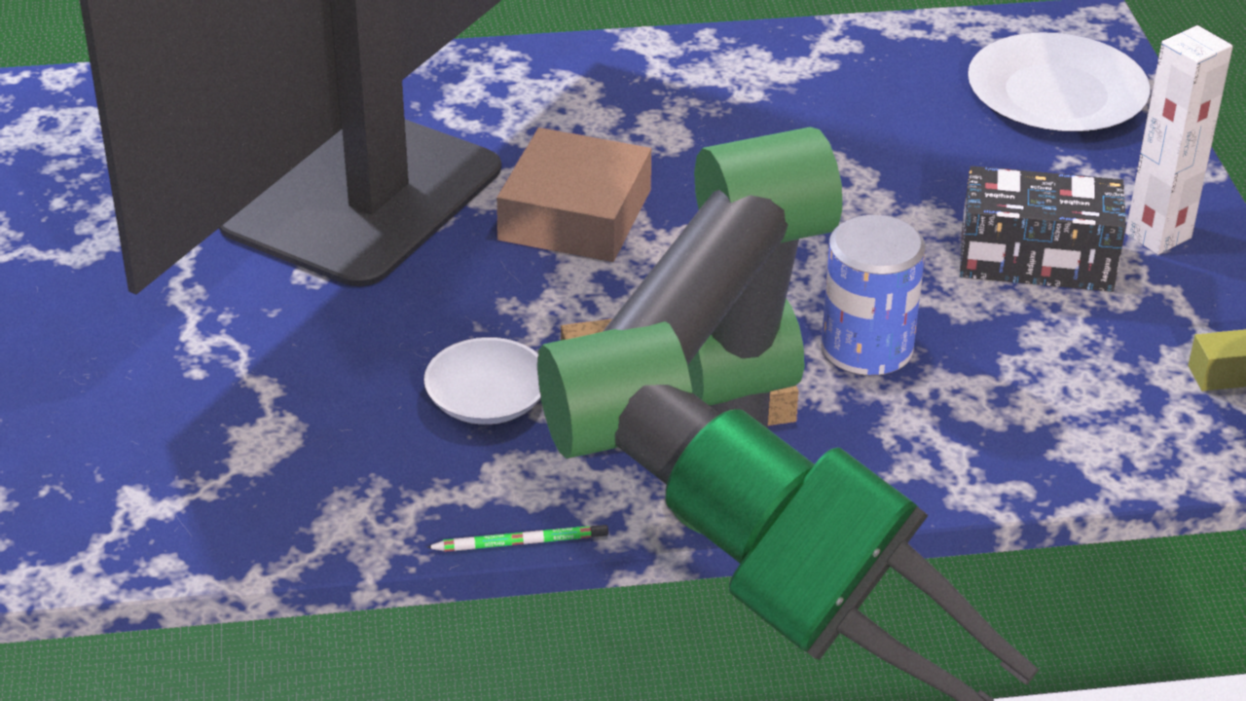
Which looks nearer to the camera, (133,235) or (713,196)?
(713,196)

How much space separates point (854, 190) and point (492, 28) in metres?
1.702

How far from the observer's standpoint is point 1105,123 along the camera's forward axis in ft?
6.633

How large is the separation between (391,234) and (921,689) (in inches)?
36.93

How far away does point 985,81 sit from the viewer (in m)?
2.079

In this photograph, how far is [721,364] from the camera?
1525 mm

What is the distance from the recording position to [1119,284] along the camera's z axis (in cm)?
186.2

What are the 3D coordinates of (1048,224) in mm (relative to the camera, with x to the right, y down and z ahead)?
(348, -103, 1820)

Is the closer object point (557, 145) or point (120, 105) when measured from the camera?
point (120, 105)

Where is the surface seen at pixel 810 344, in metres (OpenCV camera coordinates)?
(0.151, -0.005, 1.798)

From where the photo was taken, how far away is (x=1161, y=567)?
2.650m

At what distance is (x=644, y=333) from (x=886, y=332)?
18.11 inches

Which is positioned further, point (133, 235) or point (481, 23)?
point (481, 23)

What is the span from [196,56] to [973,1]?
86.91 inches

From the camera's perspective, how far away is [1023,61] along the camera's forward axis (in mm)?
2116

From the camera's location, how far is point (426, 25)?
1.937m

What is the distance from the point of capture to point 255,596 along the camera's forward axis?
1.582m
